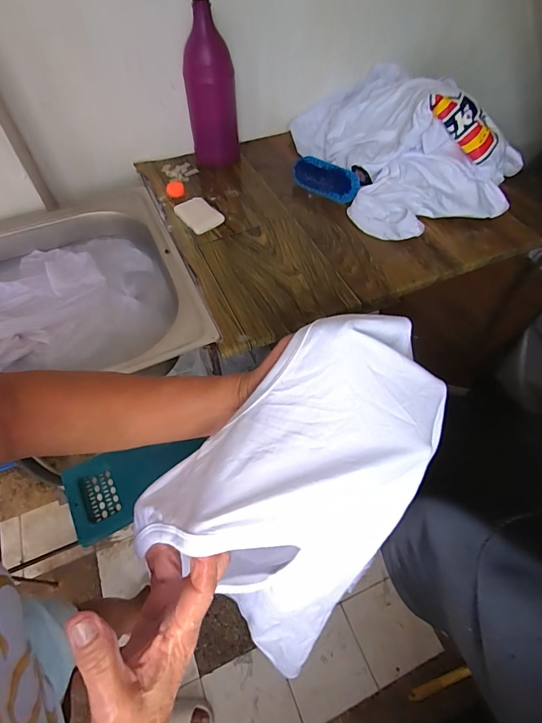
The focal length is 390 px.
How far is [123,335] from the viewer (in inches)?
23.83

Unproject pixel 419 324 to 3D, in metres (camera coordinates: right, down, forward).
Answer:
(0.381, -0.095, 0.990)

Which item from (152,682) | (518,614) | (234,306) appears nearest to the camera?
(152,682)

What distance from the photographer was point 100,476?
0.988m

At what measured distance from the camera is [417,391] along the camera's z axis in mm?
331

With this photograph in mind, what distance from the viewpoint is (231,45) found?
0.733 metres

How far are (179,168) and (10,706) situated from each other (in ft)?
2.575

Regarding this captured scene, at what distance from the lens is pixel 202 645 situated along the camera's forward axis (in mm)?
1006

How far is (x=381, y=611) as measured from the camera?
105.3 centimetres

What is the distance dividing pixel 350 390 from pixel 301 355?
48 mm

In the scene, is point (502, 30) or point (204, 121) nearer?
point (204, 121)

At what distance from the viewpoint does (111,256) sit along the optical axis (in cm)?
69.9

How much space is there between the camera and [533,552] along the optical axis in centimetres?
35.8

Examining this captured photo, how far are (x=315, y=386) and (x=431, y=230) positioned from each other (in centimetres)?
48.9

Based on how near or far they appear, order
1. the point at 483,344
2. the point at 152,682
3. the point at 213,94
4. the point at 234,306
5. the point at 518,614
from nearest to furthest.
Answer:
the point at 152,682, the point at 518,614, the point at 234,306, the point at 213,94, the point at 483,344

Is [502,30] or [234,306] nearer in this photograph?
[234,306]

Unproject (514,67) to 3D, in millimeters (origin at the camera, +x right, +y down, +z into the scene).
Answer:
(647, -783, 1027)

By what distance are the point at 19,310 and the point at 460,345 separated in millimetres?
952

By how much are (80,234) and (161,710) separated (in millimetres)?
697

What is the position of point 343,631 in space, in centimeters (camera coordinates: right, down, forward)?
(19.3, 71.9, 102.7)

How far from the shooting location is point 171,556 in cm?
30.8

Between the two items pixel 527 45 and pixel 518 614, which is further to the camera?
pixel 527 45

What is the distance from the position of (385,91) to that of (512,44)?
1.788 ft
